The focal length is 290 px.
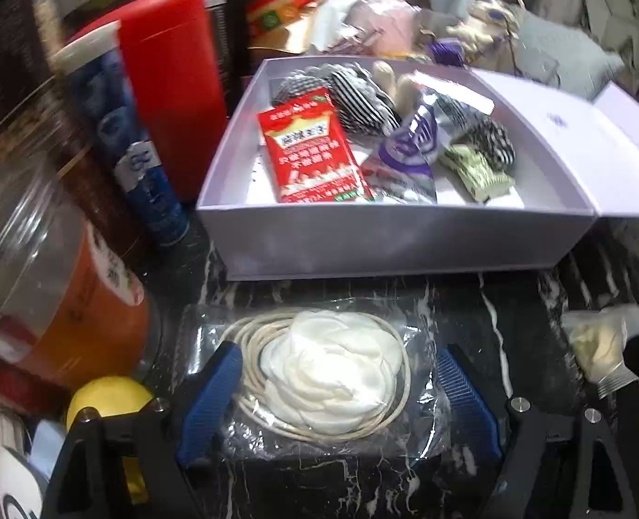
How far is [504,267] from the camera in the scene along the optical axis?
0.155m

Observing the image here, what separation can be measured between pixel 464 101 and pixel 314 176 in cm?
12.2

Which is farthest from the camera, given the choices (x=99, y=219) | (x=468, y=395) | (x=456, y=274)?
(x=456, y=274)

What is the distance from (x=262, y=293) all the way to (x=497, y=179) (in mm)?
189

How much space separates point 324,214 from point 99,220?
0.413 feet

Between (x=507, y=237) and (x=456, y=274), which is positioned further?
(x=456, y=274)

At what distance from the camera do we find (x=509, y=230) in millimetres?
123

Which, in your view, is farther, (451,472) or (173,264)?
(173,264)

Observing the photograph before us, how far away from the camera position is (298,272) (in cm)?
15.3

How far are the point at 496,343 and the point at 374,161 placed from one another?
0.435 ft

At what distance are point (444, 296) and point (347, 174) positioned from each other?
0.094 meters

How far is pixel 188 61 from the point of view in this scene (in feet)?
0.426

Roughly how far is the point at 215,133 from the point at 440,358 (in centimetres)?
19.8

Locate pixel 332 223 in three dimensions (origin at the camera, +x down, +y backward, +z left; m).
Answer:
(-0.015, -0.121, -0.006)

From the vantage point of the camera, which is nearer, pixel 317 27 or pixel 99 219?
pixel 99 219

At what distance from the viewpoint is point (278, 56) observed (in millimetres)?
241

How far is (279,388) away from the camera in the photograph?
0.372ft

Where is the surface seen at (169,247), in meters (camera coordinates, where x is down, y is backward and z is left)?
(-0.009, -0.176, 0.103)

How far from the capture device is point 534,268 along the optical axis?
0.157 meters

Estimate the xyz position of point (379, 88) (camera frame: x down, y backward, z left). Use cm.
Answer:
(-14.5, -20.6, -4.9)

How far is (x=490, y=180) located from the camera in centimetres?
18.2

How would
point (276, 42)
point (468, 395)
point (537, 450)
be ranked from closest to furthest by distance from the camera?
point (537, 450), point (468, 395), point (276, 42)

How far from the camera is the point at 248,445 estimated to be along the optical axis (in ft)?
0.361
